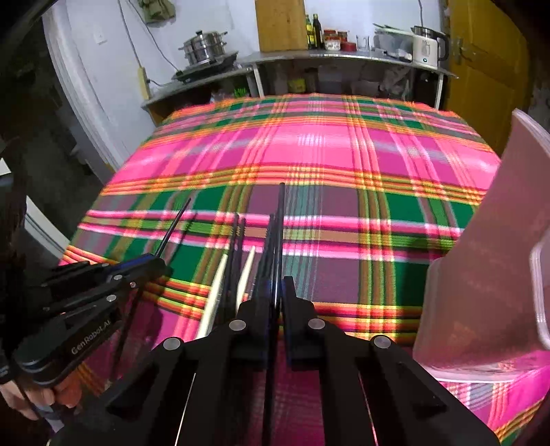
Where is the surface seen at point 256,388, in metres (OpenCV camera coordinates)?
(-0.011, 0.108, 0.115)

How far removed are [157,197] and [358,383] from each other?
0.285 m

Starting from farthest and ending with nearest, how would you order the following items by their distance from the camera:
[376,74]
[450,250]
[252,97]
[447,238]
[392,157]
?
[376,74], [252,97], [392,157], [447,238], [450,250]

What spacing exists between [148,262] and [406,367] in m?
0.176

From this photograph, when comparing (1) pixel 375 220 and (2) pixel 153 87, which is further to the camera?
(2) pixel 153 87

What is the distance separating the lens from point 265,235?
0.600 feet

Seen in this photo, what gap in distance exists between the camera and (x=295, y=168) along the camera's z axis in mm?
221

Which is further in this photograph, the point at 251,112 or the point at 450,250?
the point at 251,112

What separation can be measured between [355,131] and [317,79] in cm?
116.8

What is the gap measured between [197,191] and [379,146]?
0.233 metres

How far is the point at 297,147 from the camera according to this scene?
246 millimetres

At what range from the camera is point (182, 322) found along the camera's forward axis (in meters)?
0.149

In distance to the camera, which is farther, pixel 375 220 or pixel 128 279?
pixel 375 220

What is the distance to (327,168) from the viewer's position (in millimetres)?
215

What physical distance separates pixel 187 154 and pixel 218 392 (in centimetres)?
32.5

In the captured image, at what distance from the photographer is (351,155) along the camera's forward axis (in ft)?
0.737

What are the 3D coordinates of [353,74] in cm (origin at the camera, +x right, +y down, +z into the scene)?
(50.9, -99.0, 100.3)

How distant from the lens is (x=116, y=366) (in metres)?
0.125

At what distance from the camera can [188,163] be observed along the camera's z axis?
0.921 feet

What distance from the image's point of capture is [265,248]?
0.173 meters

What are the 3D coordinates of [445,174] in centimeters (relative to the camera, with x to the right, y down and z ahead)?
(21.0, -6.9, 18.8)

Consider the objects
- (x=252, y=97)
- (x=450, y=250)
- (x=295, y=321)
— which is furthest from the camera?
(x=252, y=97)

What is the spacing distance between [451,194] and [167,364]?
0.274 metres
